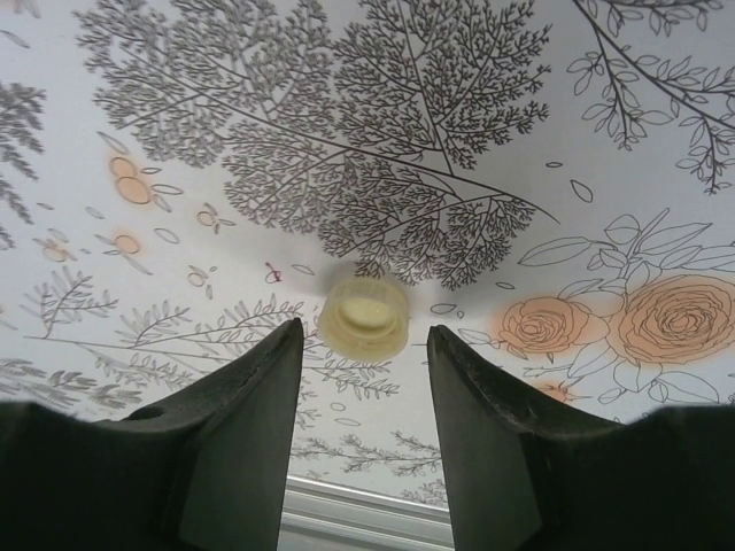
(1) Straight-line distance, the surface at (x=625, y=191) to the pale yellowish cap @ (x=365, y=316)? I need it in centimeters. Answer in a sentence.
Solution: The direct distance between the surface at (x=625, y=191) and the pale yellowish cap @ (x=365, y=316) works out to 8.7 cm.
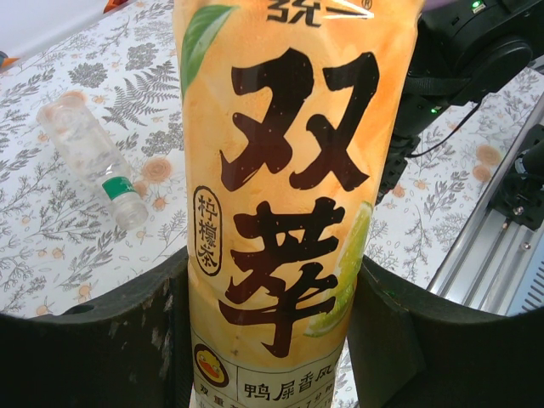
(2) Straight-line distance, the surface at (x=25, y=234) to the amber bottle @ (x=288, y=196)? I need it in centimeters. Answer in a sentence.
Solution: The direct distance between the surface at (x=25, y=234) and the amber bottle @ (x=288, y=196) works out to 46.5 cm.
